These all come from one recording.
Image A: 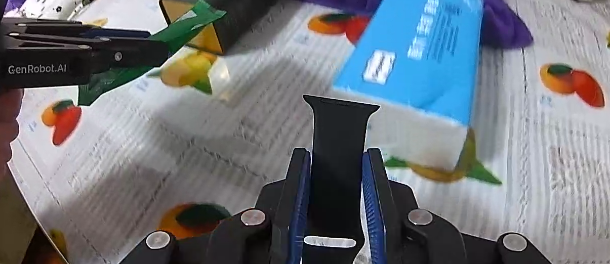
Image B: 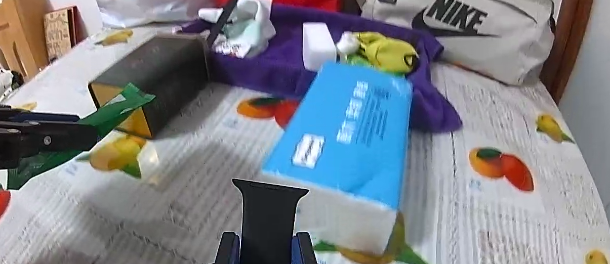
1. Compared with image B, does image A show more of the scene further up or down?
down
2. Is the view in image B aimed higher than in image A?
yes
